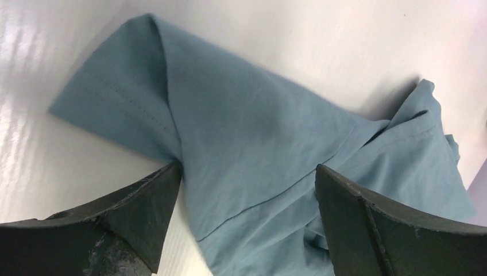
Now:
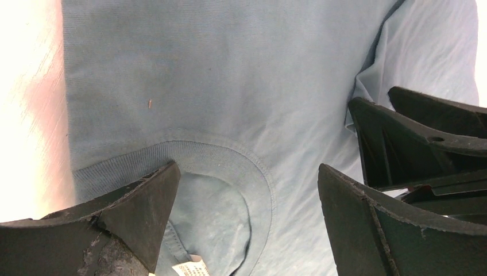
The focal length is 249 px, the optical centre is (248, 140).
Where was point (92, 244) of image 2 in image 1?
on the gripper
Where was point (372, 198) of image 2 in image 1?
on the gripper
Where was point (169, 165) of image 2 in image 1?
on the gripper
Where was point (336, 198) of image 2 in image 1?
on the gripper
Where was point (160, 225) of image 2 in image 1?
on the gripper
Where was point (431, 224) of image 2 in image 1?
on the gripper
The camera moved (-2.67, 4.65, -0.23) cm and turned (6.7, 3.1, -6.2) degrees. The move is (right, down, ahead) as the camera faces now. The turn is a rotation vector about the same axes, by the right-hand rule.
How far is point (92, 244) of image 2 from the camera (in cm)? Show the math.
Same point in image 1: it moves with the camera, so can't triangulate
Estimated depth: about 6.9 cm
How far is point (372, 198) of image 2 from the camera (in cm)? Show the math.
Same point in image 1: it moves with the camera, so can't triangulate
Estimated depth: about 9.2 cm
